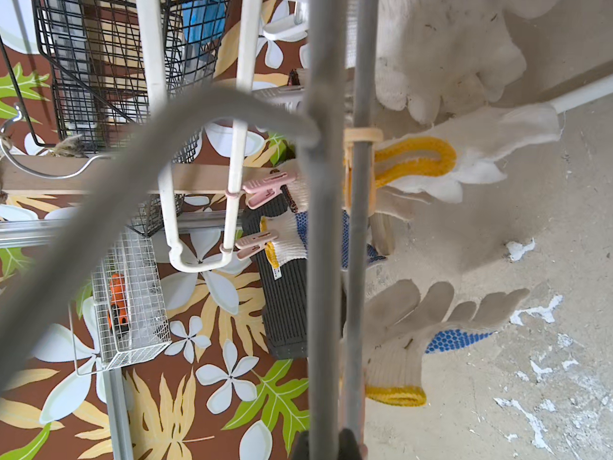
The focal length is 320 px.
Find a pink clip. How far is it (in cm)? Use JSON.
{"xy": [249, 245], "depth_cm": 39.5}
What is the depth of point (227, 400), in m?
0.725
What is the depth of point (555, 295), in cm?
33.2
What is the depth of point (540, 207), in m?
0.332
